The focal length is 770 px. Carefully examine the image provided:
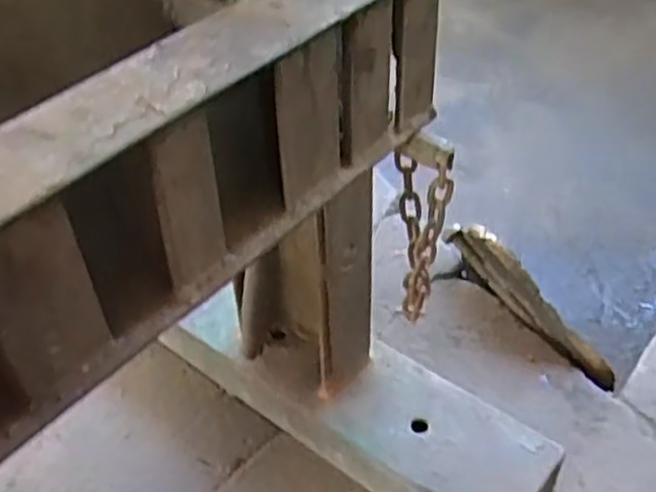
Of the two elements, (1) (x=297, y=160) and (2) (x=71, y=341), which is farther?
(1) (x=297, y=160)

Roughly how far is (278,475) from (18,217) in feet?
1.864

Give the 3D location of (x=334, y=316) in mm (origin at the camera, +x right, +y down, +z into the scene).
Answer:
(6, 68, 741)

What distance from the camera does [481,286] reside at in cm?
104.5

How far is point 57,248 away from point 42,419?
9.6 centimetres

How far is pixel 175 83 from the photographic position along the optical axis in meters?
0.384

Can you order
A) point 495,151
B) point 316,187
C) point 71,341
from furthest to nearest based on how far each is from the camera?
point 495,151 → point 316,187 → point 71,341

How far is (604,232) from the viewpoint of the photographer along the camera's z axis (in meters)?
2.444

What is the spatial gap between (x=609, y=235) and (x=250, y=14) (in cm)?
219.9

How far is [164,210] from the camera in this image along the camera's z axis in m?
0.400

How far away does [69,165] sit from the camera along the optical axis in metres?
0.340

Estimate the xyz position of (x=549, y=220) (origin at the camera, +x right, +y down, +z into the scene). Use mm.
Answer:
(709, -81, 2477)

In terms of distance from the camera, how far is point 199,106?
0.381m

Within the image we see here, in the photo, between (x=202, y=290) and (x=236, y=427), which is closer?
(x=202, y=290)

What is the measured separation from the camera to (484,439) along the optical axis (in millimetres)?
775

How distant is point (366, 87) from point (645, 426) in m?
0.573

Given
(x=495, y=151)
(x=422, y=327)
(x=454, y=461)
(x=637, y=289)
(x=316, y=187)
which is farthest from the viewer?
(x=495, y=151)

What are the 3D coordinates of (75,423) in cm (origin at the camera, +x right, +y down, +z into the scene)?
(-29.4, 20.7, 88.7)

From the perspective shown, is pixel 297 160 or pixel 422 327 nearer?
pixel 297 160

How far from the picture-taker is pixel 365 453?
0.773m

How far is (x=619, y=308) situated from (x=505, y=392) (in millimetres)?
1412

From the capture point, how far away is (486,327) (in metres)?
0.986

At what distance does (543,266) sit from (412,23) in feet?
6.216
